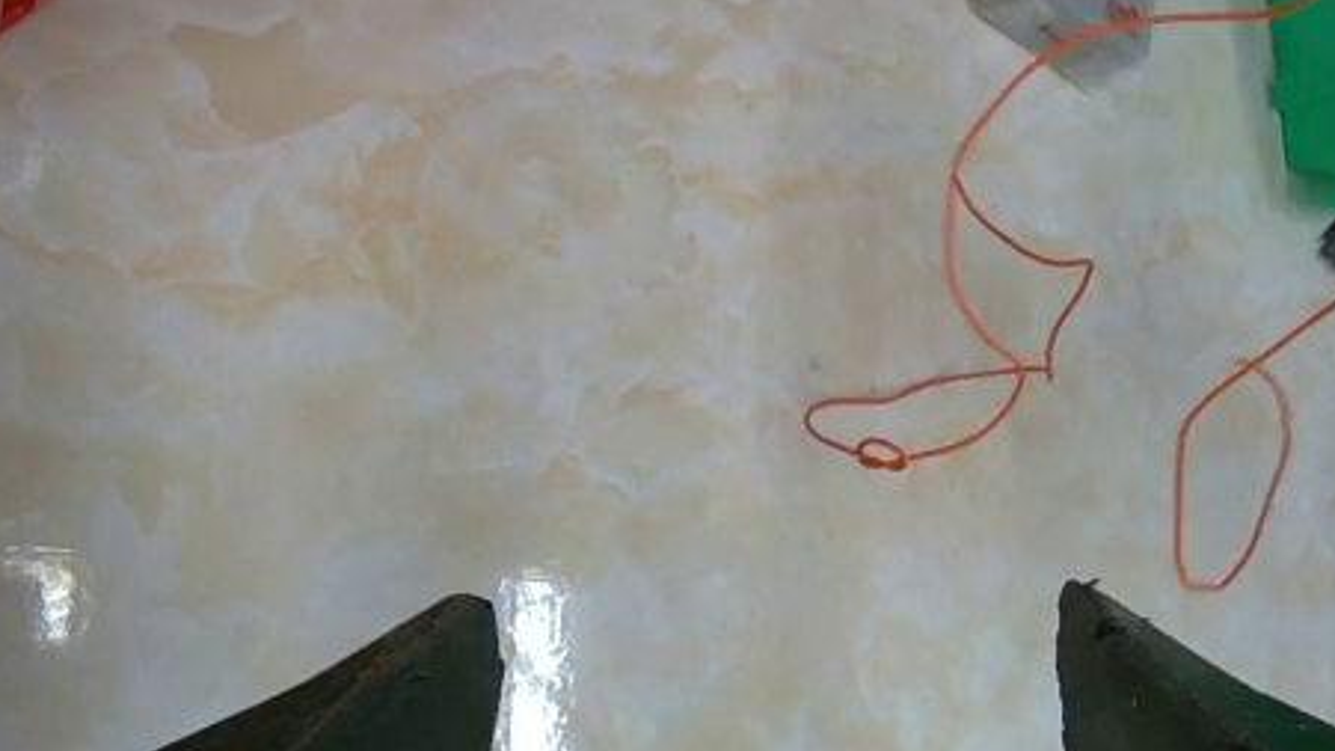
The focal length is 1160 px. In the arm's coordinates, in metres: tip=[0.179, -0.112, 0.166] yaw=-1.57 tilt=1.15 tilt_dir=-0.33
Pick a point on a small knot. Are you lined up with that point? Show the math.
Small knot: pixel (885, 455)
Going straight down, the gripper lands at: (399, 642)
Error right in the picture ≈ 0.152 m
Error up in the picture ≈ 0.060 m
Picture right, in the arm's axes = (cos(yaw), sin(yaw)) = (cos(-1.57), sin(-1.57)) = (0.001, -1.000)
Picture up, in the arm's axes = (-sin(yaw), cos(yaw)) = (1.000, 0.001)
Move = error right × picture right + error up × picture up = 0.152 × (0.001, -1.000) + 0.060 × (1.000, 0.001) = (0.060, -0.152) m
Goal = tip + move = (0.179, -0.112) + (0.060, -0.152) = (0.239, -0.264) m
Distance to move = √(0.060² + (-0.152)²) = 0.163 m
Lined up (within 0.02 m)? 0.163 ≥ 0.02, so no
